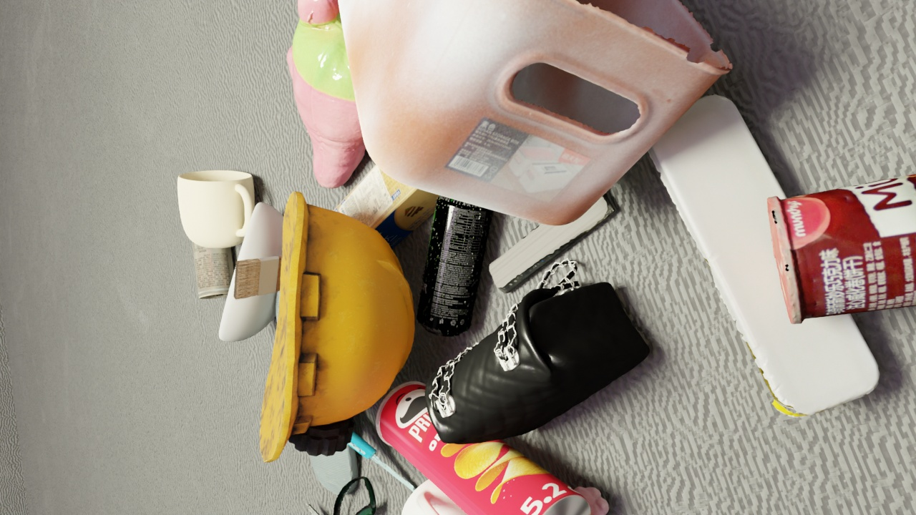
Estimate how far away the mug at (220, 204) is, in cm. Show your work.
Opposite edges: (215, 170), (215, 248)
Actual span ≈ 10.8 cm
Apparent span = 248 − 170 = 78 px
Focal length ≈ 660 px
Depth = focal length × actual span ÷ apparent span = 660 × 10.8 ÷ 78 = 91.4 cm
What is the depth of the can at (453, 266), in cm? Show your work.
Opposite edges: (465, 203), (441, 335)
Actual span ≈ 12.5 cm
Apparent span = √((465 − 441)² + (335 − 203)²) = 134 px
Depth = focal length × actual span ÷ apparent span = 660 × 12.5 ÷ 134 = 61.6 cm
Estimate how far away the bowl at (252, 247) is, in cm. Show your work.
Opposite edges: (268, 204), (235, 341)
Actual span ≈ 17.7 cm
Apparent span = √((268 − 235)² + (341 − 204)²) = 141 px
Depth = focal length × actual span ÷ apparent span = 660 × 17.7 ÷ 141 = 82.9 cm
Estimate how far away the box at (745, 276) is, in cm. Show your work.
Opposite edges: (690, 107), (839, 405)
Actual span ≈ 21.4 cm
Apparent span = √((839 − 690)² + (405 − 107)²) = 333 px
Depth = focal length × actual span ÷ apparent span = 660 × 21.4 ÷ 333 = 42.4 cm
